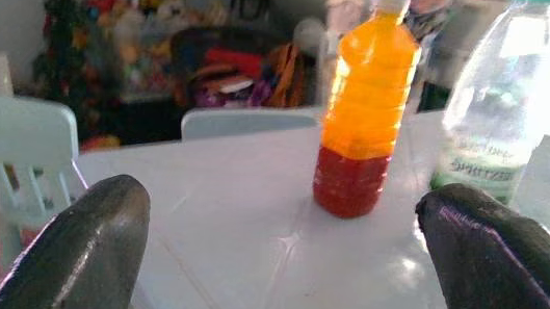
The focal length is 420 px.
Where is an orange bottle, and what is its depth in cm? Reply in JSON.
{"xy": [366, 102], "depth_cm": 34.4}
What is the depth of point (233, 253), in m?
0.335
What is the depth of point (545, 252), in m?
0.067
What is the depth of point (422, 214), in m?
0.102
